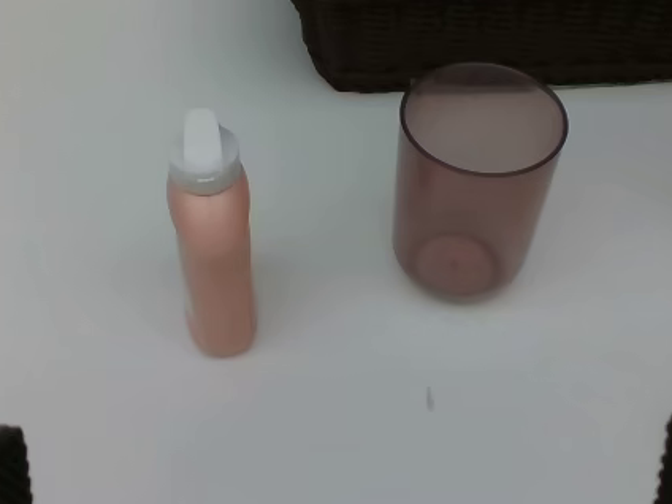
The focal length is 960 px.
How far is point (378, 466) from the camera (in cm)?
40.6
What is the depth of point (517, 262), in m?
0.44
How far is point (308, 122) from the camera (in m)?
0.54
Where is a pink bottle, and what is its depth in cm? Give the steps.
Location: (211, 241)
Edges: (177, 236), (249, 229)
Size in pixels = √((249 - 177)² + (236 - 229)²) = 72 px
Actual size ≈ 2.9 cm
Depth = focal length · actual size / size in pixels = 960 · 2.9 / 72 = 38.7 cm
